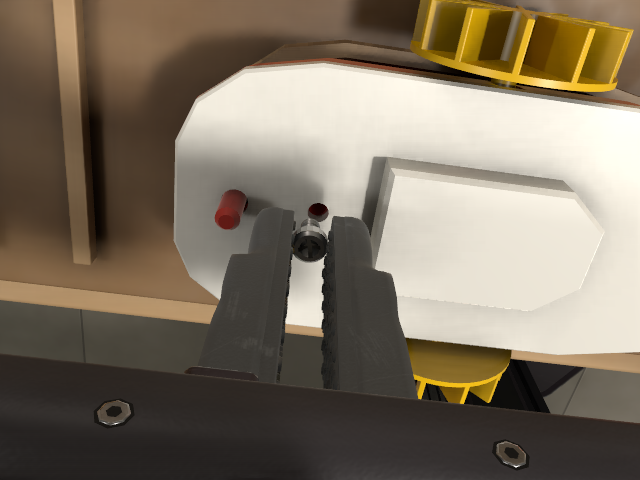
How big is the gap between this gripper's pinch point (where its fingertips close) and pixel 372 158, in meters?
0.035

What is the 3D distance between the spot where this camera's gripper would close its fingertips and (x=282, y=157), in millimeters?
31

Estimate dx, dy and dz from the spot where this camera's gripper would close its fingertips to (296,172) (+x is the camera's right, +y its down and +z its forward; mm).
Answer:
(-4, -22, 14)

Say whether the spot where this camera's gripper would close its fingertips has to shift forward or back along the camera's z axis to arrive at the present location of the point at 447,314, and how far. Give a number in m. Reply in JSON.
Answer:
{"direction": "forward", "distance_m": 0.040}

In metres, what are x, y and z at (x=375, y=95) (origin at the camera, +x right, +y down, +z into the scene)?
(0.017, -0.044, 0.166)

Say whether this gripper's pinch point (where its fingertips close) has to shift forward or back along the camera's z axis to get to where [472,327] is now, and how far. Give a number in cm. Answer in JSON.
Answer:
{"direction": "forward", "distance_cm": 4.3}

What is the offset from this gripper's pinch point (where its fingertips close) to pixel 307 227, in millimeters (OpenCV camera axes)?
(-1, -4, -4)

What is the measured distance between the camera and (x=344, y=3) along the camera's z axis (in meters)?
0.201

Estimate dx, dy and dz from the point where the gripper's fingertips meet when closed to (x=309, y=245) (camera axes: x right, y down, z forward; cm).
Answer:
(0.0, 0.1, -0.1)

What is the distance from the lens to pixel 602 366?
0.991ft

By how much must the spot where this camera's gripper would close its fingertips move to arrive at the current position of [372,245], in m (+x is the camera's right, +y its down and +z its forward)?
(0.020, 0.001, 0.018)

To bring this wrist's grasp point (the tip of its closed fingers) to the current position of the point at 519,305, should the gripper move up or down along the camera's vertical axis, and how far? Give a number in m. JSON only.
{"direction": "down", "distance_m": 0.022}

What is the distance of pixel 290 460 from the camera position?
66mm

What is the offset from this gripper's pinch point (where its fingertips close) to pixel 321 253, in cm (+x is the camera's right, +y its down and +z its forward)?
(0.4, 0.3, -0.3)

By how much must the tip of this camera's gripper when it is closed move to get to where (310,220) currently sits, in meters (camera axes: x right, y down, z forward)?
(0.000, -0.007, 0.006)

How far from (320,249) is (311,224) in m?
0.011

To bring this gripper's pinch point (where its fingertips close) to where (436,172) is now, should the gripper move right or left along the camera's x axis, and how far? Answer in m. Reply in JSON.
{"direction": "right", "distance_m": 0.039}

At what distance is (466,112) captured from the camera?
16.9cm
